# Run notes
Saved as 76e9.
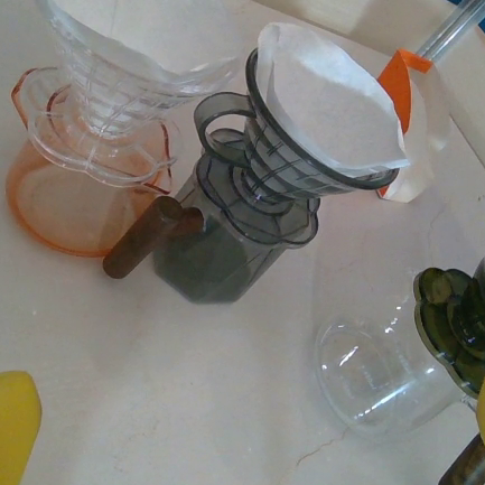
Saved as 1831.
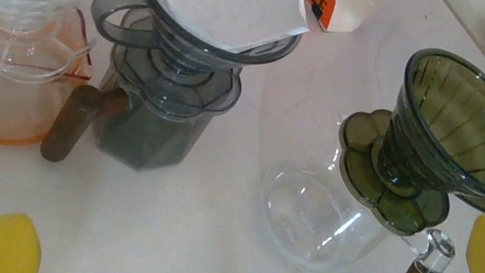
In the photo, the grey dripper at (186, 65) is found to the left of the gripper.
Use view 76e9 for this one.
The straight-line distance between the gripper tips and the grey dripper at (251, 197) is 7.7 in.
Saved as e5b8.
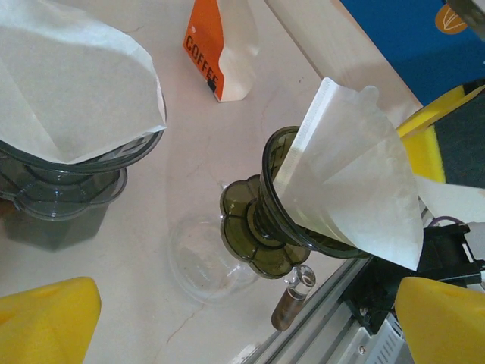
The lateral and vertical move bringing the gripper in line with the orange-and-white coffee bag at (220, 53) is 1.5 in to the left and 2.1 in up.
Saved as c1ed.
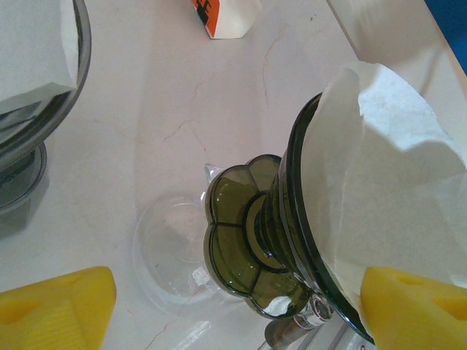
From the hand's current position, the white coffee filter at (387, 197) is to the right.
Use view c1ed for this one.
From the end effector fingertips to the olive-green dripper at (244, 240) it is 2.6 in.
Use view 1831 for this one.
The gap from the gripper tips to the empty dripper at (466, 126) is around 10.1 in.
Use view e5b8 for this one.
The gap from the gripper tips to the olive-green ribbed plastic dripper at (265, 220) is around 5.3 in.
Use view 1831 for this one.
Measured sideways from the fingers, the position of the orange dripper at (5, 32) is 5.8 in to the left.
